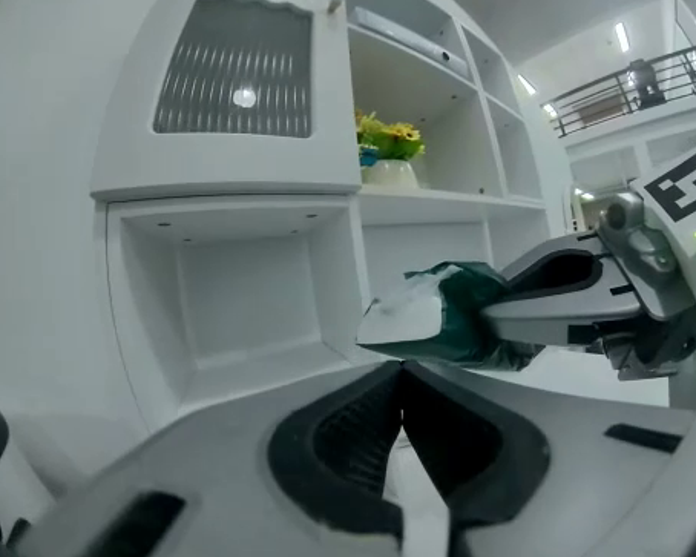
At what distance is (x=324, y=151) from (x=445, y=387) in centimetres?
26.7

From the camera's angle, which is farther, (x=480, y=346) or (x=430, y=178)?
(x=430, y=178)

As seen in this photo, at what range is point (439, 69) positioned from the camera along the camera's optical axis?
1.190 feet

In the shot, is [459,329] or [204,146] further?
[204,146]

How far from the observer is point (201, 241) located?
0.394 m

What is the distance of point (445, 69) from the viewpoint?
36.5 cm

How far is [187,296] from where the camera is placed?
40.9 cm

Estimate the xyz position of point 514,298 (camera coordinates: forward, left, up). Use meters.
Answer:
(0.127, -0.107, -0.016)

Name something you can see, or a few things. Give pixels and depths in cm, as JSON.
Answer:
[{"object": "pack", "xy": [422, 313], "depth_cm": 14.1}]

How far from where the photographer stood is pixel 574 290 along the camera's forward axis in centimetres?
9.9

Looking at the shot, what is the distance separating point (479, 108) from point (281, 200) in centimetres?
55.5

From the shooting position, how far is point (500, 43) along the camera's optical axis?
227.0 cm

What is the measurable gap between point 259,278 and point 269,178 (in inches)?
10.52

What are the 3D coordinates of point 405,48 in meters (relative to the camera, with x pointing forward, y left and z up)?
(0.317, -0.090, 0.453)

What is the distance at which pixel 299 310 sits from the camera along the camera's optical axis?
1.615 ft

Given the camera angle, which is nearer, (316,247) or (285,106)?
(285,106)

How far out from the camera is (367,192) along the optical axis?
29.1cm

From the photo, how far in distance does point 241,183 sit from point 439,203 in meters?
0.322
